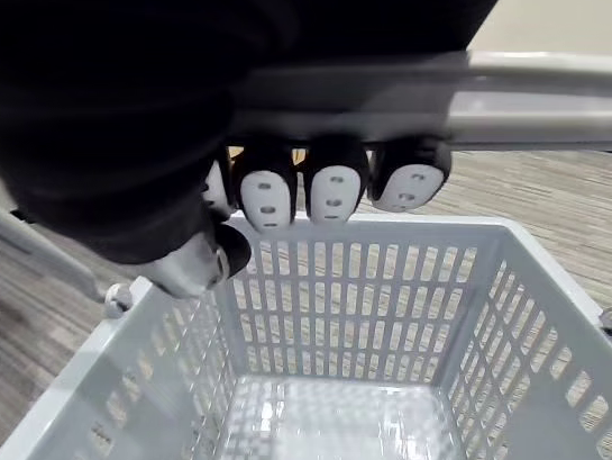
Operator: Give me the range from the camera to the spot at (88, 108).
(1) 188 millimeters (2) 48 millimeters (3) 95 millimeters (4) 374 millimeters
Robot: 2
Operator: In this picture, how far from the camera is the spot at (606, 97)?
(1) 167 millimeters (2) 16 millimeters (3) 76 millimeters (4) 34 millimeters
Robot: 3
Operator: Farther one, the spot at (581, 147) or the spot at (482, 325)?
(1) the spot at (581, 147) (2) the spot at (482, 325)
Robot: 2
